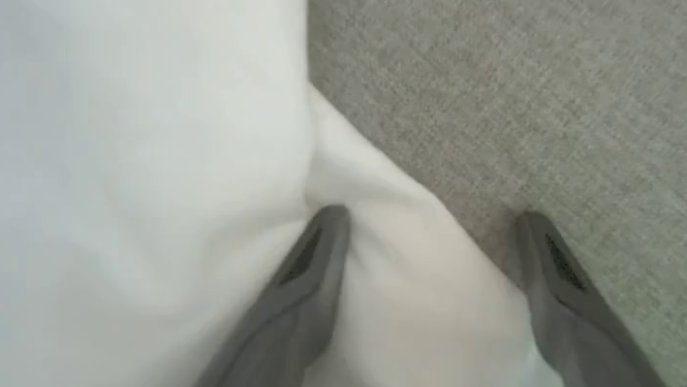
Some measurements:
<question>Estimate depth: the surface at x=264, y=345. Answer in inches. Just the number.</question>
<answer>2.9</answer>
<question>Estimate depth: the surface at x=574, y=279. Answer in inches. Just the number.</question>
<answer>3.1</answer>
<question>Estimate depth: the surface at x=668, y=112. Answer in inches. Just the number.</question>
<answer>3.0</answer>
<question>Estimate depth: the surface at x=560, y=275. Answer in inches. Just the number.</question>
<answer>3.1</answer>
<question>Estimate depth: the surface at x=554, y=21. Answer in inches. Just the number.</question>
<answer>3.3</answer>
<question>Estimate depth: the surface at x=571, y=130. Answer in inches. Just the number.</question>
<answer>3.3</answer>
